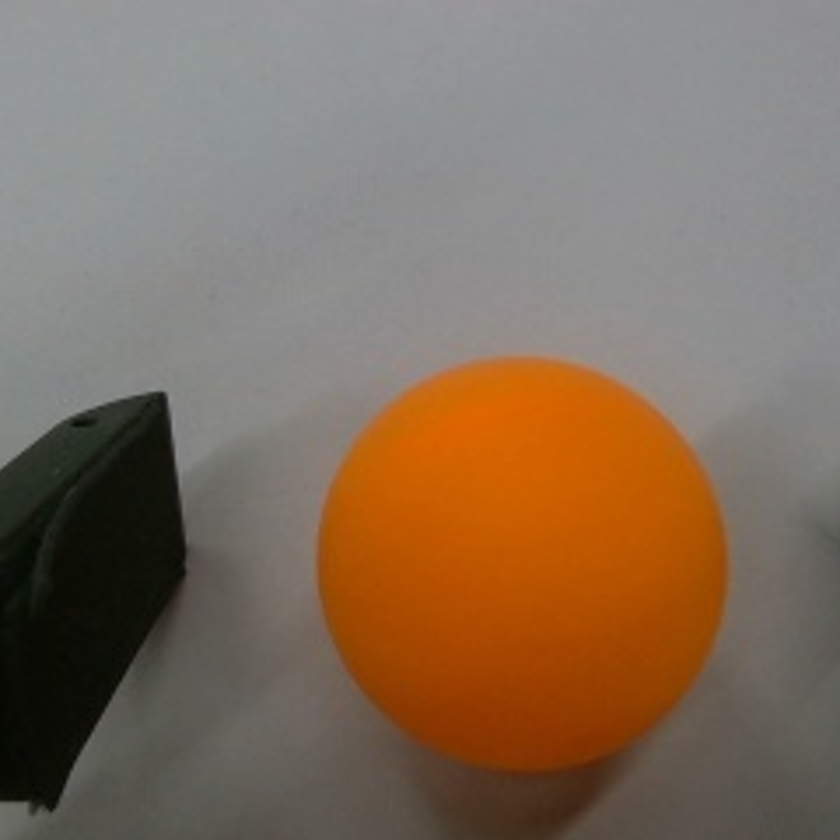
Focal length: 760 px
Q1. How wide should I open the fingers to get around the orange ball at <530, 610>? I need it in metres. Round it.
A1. Approximately 0.04 m.

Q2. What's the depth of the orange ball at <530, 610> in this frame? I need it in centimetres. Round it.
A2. Approximately 7 cm.

